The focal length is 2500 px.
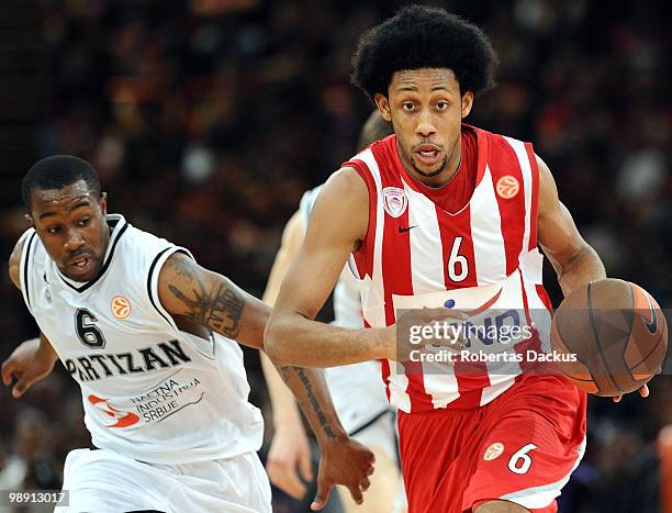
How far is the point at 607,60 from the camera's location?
23.3 metres

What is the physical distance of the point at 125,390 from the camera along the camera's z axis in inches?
395

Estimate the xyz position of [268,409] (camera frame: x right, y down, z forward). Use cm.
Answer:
(-50, 114, 1861)

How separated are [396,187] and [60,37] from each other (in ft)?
65.9

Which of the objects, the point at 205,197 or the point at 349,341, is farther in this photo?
the point at 205,197

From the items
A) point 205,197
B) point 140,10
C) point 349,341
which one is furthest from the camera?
point 140,10

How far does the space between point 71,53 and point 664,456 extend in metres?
18.4

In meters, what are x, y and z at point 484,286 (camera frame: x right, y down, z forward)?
(0.54, 0.11, 9.12)

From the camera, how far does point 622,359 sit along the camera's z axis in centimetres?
852

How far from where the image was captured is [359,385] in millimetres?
12922

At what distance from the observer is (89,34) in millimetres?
28859

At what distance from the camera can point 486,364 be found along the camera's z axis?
9.16 m

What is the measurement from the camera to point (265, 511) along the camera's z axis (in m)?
10.4

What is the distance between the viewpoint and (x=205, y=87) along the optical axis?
27234mm

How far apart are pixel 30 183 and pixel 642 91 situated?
13154 millimetres

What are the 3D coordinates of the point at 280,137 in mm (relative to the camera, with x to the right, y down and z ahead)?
(-558, -1194, 25187)

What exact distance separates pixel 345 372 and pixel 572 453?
419cm

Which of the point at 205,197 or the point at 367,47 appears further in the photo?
the point at 205,197

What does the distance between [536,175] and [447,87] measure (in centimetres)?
49

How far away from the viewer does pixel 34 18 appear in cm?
2766

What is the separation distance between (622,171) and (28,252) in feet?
39.2

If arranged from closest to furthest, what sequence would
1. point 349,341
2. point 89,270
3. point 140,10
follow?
1. point 349,341
2. point 89,270
3. point 140,10

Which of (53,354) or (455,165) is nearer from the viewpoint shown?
(455,165)
